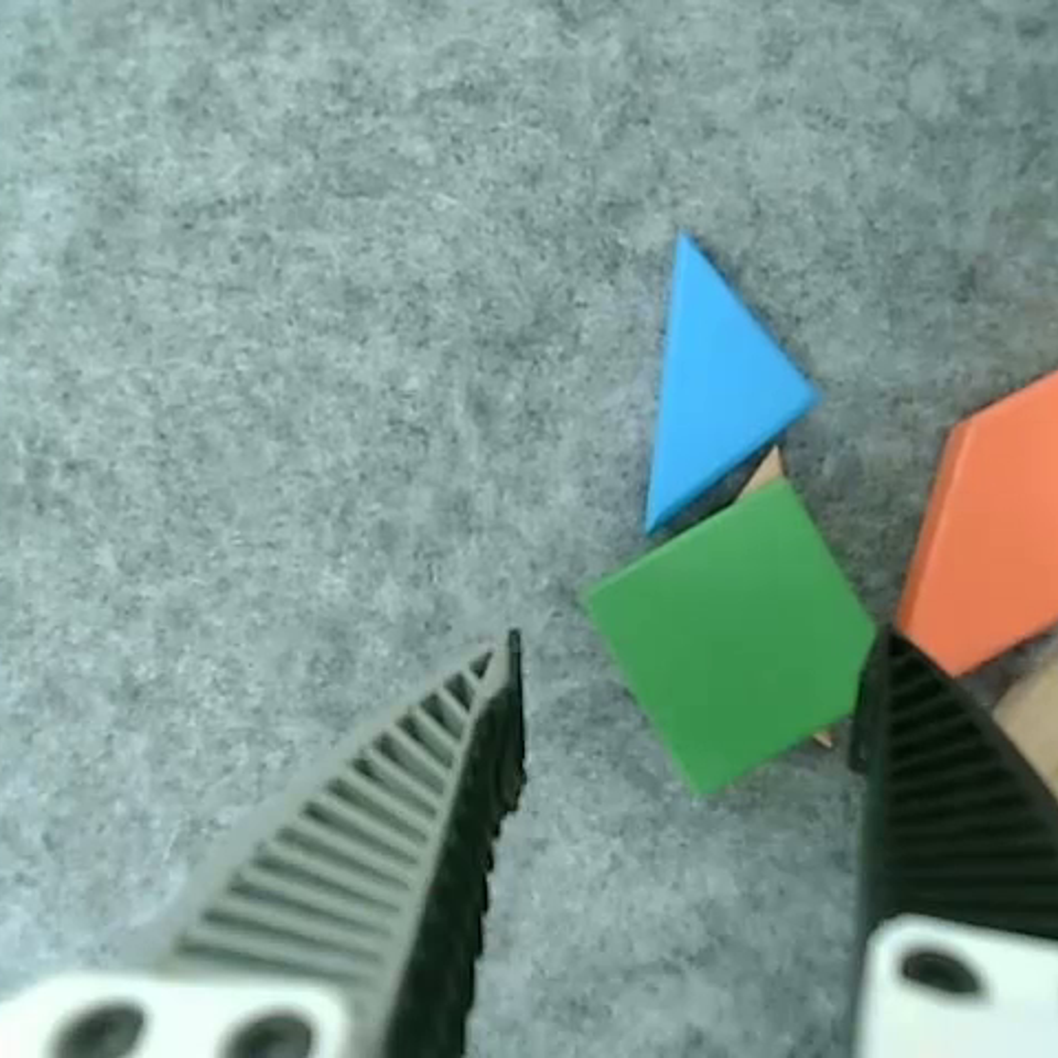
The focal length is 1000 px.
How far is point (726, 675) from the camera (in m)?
0.134
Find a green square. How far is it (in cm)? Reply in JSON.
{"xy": [737, 629], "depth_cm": 13.4}
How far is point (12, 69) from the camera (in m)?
0.144
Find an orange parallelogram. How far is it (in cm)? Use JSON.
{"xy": [1023, 519], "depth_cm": 14.3}
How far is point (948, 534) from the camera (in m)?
0.143
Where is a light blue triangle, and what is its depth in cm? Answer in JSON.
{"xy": [715, 406], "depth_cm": 14.0}
